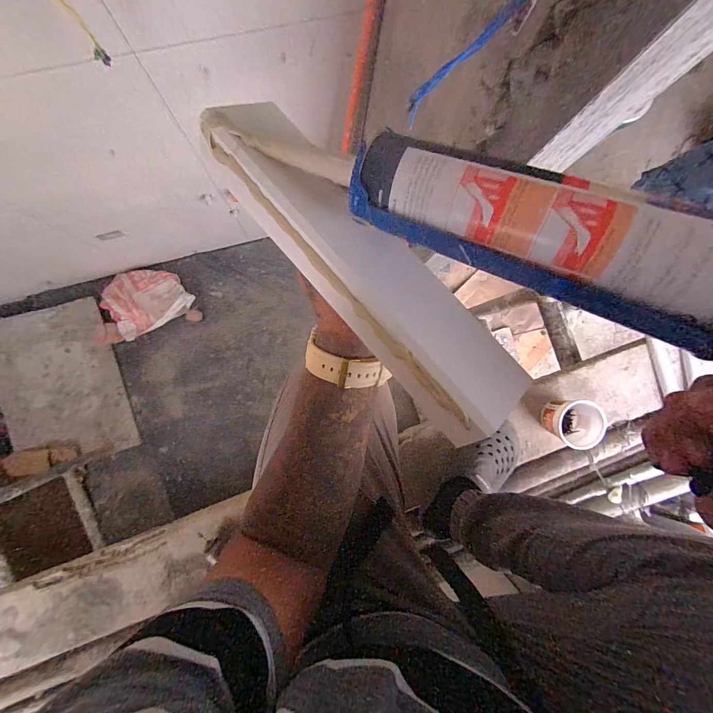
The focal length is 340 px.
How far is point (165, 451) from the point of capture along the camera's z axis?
194.4 cm

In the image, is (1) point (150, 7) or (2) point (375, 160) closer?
(2) point (375, 160)

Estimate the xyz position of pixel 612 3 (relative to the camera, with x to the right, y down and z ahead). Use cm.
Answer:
(25.9, -35.7, 34.6)

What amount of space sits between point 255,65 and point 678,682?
1299 mm

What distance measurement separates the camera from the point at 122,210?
1563mm

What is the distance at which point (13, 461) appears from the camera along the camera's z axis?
175.6 centimetres

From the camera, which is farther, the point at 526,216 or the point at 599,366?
the point at 599,366

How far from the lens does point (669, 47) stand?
0.336 metres

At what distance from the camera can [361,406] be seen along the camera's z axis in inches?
11.41

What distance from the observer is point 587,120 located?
441mm

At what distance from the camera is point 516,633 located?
0.388m

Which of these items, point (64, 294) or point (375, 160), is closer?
point (375, 160)

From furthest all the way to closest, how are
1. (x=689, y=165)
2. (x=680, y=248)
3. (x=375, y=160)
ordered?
(x=689, y=165)
(x=375, y=160)
(x=680, y=248)

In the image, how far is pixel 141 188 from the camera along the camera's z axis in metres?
1.531

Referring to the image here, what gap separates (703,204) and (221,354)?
211.9cm

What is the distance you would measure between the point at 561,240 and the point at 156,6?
3.291 ft

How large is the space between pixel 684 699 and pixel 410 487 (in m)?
0.460

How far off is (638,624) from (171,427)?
2.106 metres

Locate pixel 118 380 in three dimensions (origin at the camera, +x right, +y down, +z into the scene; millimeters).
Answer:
(-1325, 134, 1908)

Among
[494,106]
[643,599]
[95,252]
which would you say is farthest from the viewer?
[95,252]

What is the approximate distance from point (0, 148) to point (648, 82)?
171.8 cm

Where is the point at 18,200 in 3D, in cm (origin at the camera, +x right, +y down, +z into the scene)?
(-126.8, -58.4, 128.3)

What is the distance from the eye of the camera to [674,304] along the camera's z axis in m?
0.150
